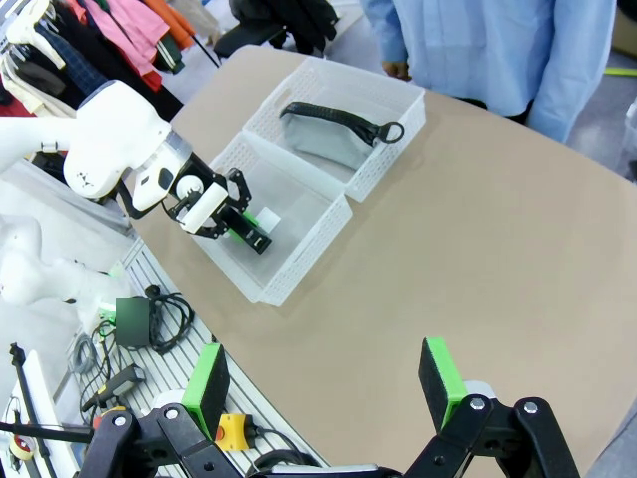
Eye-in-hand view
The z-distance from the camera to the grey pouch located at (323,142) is 623 millimetres.
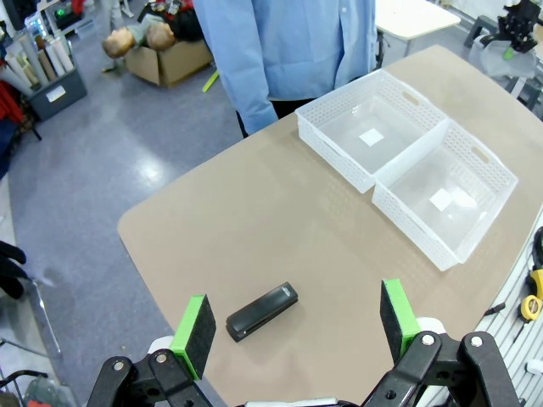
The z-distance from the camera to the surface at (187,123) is 1978 millimetres.
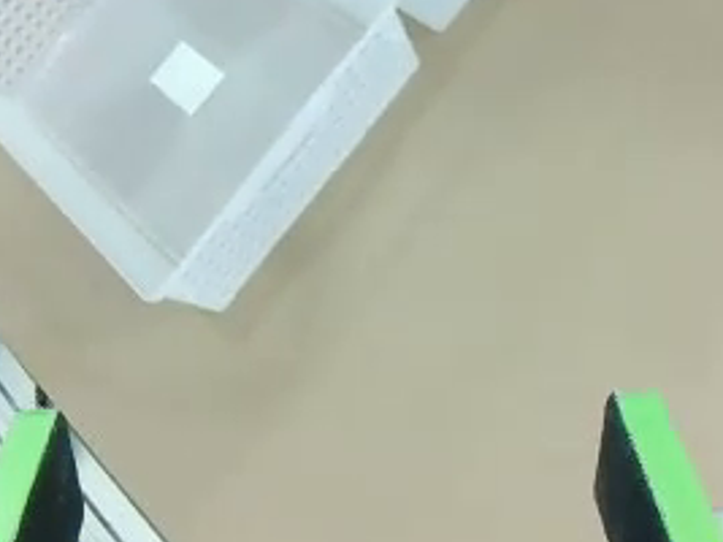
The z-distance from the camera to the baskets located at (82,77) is 677 millimetres.
